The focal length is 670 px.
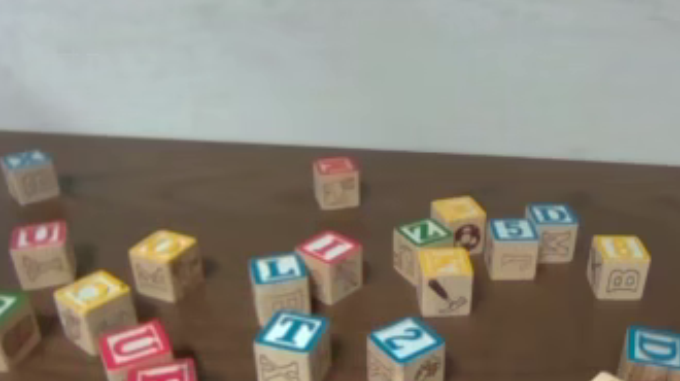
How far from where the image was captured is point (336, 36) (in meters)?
0.59

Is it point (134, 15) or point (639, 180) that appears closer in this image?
point (639, 180)

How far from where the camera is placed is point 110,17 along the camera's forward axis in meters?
0.62

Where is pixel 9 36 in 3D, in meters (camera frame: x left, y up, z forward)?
(0.287, 0.134, 0.646)

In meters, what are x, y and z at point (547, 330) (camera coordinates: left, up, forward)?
(-0.123, -0.082, 0.378)

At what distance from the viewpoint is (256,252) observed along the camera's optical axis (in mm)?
470

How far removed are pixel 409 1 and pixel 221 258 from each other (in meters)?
0.27

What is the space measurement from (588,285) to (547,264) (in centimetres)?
3.3

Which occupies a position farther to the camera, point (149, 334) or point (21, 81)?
point (21, 81)

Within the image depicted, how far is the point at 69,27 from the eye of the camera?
63.3cm

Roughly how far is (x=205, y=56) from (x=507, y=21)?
265 mm

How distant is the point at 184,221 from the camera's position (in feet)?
1.69

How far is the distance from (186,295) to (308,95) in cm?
25.3

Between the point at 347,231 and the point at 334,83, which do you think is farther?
the point at 334,83

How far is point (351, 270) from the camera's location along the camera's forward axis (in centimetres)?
41.4

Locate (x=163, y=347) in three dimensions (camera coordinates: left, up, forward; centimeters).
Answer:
(8.5, -7.7, 33.5)

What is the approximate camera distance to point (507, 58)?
1.878 ft

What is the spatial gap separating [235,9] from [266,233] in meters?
0.21

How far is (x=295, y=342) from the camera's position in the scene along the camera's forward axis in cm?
33.1

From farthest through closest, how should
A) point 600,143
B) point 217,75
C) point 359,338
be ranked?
point 217,75
point 600,143
point 359,338

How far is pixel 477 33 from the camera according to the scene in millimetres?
568

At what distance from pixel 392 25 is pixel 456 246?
0.749ft

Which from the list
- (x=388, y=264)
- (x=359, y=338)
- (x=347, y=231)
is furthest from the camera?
(x=347, y=231)
